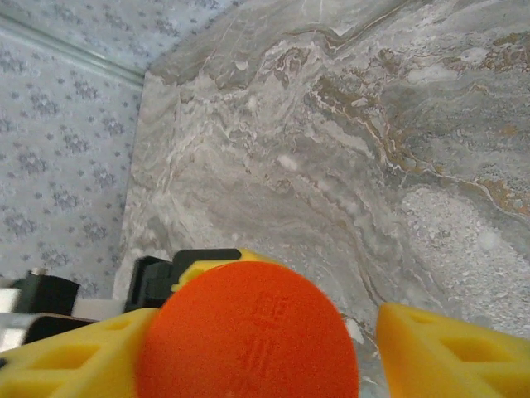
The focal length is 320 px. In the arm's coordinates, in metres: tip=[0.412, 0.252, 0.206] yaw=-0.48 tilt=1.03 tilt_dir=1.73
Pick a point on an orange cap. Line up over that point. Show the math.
Orange cap: at (249, 331)
Spot straight below the gripper: (269, 321)
Gap right in the image ~ 0.011 m (measured parallel to the ground, though from here the point appears left of the landing spot)
Gap up in the image ~ -0.001 m
Image right, in the arm's axes = (cos(yaw), sin(yaw)) = (cos(-0.48), sin(-0.48)) = (0.887, -0.462)
Image up, in the arm's axes = (-sin(yaw), cos(yaw)) = (0.462, 0.887)
Move = gap right * image right + gap up * image up = 0.011 * (0.887, -0.462) + (-0.001) * (0.462, 0.887) = (0.009, -0.006) m
New position = tip + move = (0.412, 0.252) + (0.009, -0.006) = (0.421, 0.246) m
Length of the move = sqrt(0.009**2 + (-0.006)**2) = 0.011 m
Lined up already (within 0.02 m)? 0.011 < 0.02, so yes
